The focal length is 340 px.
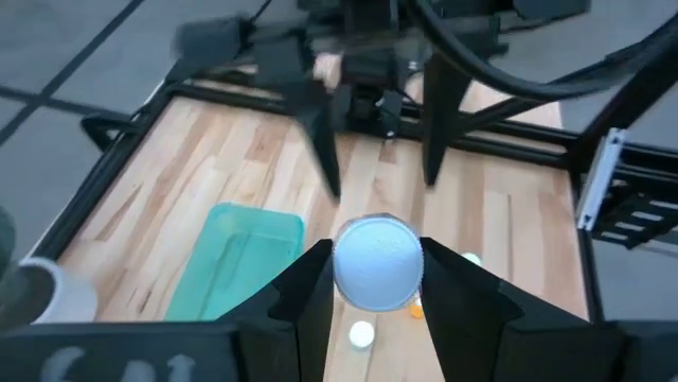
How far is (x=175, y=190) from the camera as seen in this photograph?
0.543 metres

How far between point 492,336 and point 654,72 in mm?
536

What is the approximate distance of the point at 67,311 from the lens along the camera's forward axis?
395 mm

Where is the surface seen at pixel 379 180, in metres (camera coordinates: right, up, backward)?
(0.061, 0.022, -0.563)

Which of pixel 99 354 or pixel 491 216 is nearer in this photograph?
pixel 99 354

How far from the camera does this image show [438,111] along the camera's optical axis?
0.609 ft

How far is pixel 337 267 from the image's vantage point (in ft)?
0.319

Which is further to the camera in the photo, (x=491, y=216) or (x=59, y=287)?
(x=491, y=216)

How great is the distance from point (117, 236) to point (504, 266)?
565 mm

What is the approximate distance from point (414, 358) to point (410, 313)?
0.054m

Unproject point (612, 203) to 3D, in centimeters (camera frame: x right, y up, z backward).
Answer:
(48.6, -1.6, -61.0)

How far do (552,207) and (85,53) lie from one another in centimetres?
256.3

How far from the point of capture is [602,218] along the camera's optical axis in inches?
25.21

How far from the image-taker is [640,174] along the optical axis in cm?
56.0

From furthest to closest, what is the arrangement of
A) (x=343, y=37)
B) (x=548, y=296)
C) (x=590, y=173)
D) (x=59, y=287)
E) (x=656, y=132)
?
(x=656, y=132) → (x=590, y=173) → (x=548, y=296) → (x=59, y=287) → (x=343, y=37)

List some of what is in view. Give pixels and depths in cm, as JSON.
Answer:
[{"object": "white-capped medicine bottle", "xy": [378, 263], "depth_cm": 9.7}]

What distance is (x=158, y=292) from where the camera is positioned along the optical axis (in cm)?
45.8

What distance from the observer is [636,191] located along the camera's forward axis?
0.576 metres
